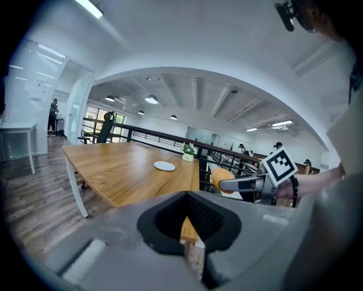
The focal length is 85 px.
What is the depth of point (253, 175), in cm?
17.0
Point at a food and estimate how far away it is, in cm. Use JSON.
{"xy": [220, 178], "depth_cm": 22.1}
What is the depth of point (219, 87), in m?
2.962
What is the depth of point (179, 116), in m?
5.333
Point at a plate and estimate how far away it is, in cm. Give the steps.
Position in the image: (164, 166)
Endpoints: (154, 166), (175, 166)
Size in the image = 175 - 154 = 21 px
Actual size ≈ 15.1 cm
Distance from the camera = focal length · actual size / size in the image = 85 · 15.1 / 21 = 61.1 cm
